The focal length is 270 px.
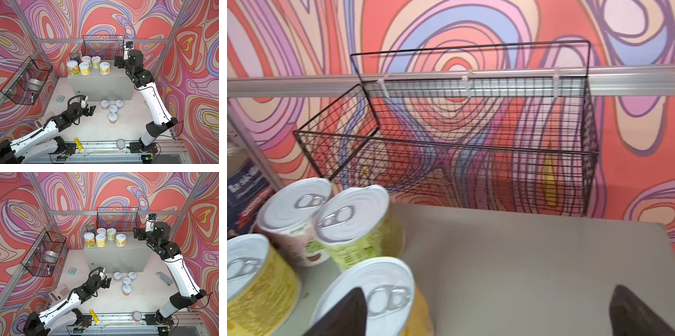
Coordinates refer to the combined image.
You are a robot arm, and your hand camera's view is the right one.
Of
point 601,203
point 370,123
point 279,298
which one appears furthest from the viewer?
point 370,123

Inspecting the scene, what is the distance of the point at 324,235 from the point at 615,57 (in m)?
0.416

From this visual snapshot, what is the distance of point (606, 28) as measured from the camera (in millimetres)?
331

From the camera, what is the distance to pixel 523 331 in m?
0.229

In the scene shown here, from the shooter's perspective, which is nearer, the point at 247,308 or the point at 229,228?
the point at 247,308

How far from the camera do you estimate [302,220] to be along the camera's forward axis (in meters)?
0.303

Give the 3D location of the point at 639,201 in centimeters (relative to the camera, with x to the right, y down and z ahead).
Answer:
(35.1, 5.9, 46.4)

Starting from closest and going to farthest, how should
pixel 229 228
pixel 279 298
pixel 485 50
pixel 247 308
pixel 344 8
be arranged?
1. pixel 247 308
2. pixel 279 298
3. pixel 229 228
4. pixel 485 50
5. pixel 344 8

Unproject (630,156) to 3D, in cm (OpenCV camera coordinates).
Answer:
(30.7, -1.7, 42.3)

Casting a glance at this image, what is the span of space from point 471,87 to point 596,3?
201 millimetres

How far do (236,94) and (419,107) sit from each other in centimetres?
39.6

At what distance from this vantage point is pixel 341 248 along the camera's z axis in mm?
274

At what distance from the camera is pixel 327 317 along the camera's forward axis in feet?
0.282

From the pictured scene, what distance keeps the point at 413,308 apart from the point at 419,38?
1.248 ft

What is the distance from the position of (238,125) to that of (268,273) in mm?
589

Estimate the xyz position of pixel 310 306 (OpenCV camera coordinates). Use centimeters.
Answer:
(-13.8, 12.8, 29.9)

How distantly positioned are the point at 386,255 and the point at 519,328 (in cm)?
14.9

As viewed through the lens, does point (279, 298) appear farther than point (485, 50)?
No

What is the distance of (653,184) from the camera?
1.423 feet

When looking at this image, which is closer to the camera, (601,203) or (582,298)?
(582,298)

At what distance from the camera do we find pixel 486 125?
491 millimetres

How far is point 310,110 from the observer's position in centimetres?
62.9

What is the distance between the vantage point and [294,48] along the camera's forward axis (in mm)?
539
